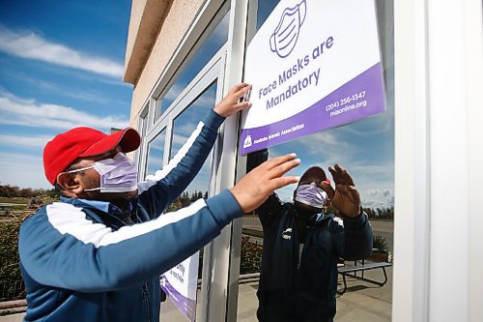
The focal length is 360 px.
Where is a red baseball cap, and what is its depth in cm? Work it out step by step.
Location: (83, 147)
Endpoints: (43, 159), (137, 132)
Apparent size = √((137 − 43)² + (159 − 132)²) = 98 px
True size ≈ 25.4 cm
Distance from the camera = focal length × true size / apparent size = 360 × 25.4 / 98 = 93.3 cm
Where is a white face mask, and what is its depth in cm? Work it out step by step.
Location: (114, 174)
Endpoints: (68, 171), (136, 176)
Apparent size = √((136 − 68)² + (176 − 171)²) = 68 px
True size ≈ 18.4 cm
Distance from the camera = focal length × true size / apparent size = 360 × 18.4 / 68 = 97.4 cm
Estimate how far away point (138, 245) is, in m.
0.669
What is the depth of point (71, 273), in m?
0.683
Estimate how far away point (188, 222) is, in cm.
68.7
